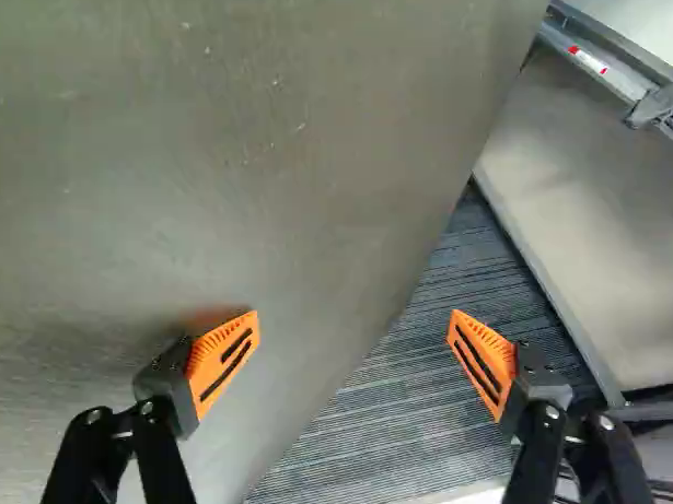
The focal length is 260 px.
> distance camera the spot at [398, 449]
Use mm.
758 millimeters, roughly.
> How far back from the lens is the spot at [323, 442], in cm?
77.5 centimeters or so.
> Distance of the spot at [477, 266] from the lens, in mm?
The camera is 1054 millimeters from the spot at [477, 266].
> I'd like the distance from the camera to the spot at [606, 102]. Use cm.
It's about 73.1 centimeters away.
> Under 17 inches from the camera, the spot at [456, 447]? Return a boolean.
false
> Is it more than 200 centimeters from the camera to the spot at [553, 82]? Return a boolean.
false
